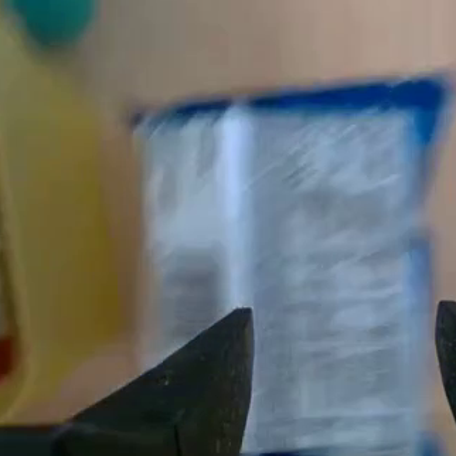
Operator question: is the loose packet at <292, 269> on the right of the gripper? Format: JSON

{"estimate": false}

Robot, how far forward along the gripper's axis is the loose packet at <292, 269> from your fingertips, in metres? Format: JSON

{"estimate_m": 0.046}

